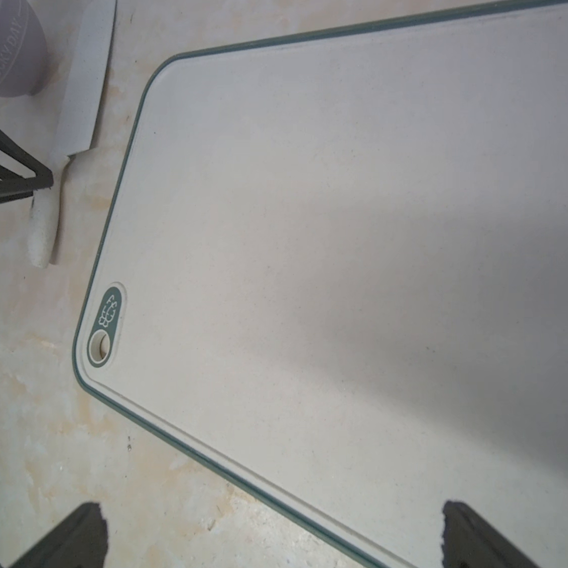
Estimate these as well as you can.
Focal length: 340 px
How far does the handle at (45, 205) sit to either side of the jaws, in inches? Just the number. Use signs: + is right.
-9.5
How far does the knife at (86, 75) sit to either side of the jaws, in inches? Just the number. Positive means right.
-8.3
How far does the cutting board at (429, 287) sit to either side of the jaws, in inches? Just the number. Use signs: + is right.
3.1
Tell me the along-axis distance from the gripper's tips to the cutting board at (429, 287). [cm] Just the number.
10.4
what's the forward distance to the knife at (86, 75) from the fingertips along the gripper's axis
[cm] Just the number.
36.8
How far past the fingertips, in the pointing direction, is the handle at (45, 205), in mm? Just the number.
288
